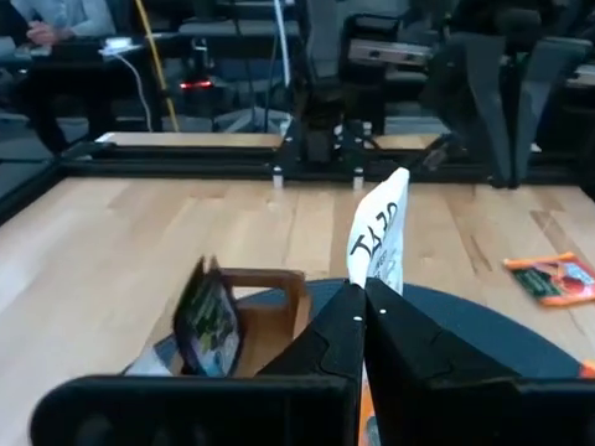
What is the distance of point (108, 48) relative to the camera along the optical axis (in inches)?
65.29

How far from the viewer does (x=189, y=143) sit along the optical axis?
2.180ft

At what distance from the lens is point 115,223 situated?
0.477 meters

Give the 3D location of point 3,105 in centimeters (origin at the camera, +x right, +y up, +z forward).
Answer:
(-209.3, 83.5, 300.2)

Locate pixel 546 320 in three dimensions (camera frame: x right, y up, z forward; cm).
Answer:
(20.5, -8.0, 31.5)

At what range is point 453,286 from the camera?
1.168ft

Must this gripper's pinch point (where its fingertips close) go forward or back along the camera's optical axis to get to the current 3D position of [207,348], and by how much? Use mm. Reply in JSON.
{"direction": "forward", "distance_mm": 141}

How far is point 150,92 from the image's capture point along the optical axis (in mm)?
1839

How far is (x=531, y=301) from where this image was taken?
0.333 metres

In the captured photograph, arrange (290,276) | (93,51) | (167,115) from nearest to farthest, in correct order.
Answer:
(290,276) → (93,51) → (167,115)

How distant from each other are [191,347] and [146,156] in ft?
1.407

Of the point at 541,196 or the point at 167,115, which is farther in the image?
the point at 167,115

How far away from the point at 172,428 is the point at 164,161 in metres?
0.584

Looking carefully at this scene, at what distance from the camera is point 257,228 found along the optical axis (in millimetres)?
454

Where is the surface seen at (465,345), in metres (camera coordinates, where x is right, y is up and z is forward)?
(0.028, -0.021, 0.066)

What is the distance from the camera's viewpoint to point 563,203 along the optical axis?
0.465 m

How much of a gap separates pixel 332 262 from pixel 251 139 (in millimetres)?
341

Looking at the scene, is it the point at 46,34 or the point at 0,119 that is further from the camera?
the point at 0,119

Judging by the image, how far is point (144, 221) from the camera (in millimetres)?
477

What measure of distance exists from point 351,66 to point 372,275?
169 millimetres

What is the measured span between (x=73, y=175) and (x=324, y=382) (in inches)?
25.22

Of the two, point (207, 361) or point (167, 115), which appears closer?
point (207, 361)

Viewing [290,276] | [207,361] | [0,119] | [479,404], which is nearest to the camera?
[479,404]

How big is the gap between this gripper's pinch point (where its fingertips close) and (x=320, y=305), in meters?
0.242

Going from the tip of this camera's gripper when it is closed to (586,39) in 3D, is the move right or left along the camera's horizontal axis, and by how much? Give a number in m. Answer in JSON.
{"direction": "right", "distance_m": 0.147}

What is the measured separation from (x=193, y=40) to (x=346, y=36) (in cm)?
71.9

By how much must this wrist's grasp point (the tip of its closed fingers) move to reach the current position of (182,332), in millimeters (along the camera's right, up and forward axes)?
(-82, -41, 120)
